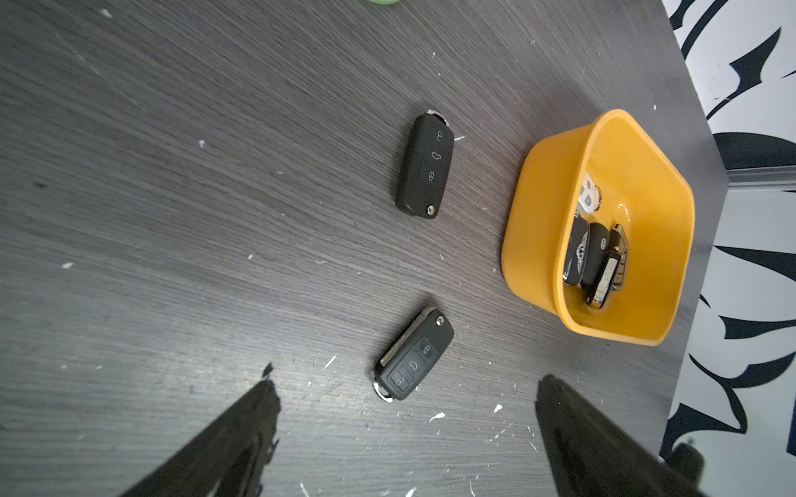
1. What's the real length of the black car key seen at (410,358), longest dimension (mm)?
70 mm
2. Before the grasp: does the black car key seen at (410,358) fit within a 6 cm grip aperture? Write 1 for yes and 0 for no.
1
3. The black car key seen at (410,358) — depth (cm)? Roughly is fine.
19 cm
